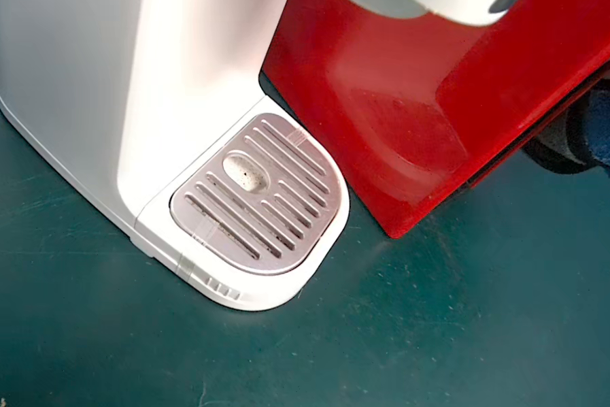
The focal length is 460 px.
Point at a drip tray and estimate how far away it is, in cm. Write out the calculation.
Pixel: (257, 205)
Edge pixels: (217, 154), (310, 250)
Span in pixels = √((310 − 217)² + (250 − 154)²) = 134 px
Physical span ≈ 6.6 cm
Depth = focal length × physical span ÷ span in pixels = 460 × 6.6 ÷ 134 = 22.7 cm
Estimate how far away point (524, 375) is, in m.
0.256
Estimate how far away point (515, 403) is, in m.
0.245
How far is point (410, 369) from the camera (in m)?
0.235
